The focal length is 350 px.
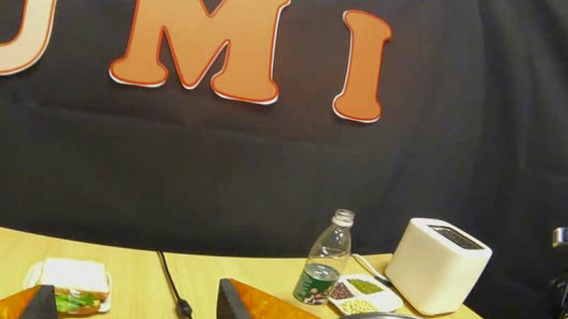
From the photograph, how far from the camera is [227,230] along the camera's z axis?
0.741 m

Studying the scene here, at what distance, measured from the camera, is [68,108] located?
55.0 centimetres

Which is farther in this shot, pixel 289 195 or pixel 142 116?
pixel 289 195

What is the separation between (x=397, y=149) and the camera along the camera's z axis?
0.893 metres

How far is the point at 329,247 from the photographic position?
45.5 centimetres

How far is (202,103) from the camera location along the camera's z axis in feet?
2.145

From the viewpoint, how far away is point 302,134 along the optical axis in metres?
0.764

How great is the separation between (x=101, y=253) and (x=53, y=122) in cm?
31.3

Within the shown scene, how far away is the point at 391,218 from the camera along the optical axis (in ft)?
3.081

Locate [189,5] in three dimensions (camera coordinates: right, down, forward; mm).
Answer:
(-164, -348, 597)

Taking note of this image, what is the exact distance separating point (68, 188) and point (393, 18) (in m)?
0.927

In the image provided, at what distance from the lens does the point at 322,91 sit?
2.511 ft

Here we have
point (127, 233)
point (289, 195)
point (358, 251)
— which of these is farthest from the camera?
point (358, 251)

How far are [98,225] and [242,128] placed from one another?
0.385 meters

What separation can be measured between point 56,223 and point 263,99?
0.537 m

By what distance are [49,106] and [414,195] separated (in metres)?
0.975

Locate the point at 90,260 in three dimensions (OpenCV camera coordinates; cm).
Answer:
(-31.4, 20.8, 49.3)

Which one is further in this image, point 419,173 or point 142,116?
point 419,173

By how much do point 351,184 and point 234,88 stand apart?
40.2 cm

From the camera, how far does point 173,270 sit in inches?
21.72

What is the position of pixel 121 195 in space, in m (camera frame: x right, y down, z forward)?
(-0.324, 0.088, 0.628)

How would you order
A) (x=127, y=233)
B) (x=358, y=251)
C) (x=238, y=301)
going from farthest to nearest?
1. (x=358, y=251)
2. (x=127, y=233)
3. (x=238, y=301)

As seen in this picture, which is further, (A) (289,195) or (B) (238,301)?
(A) (289,195)
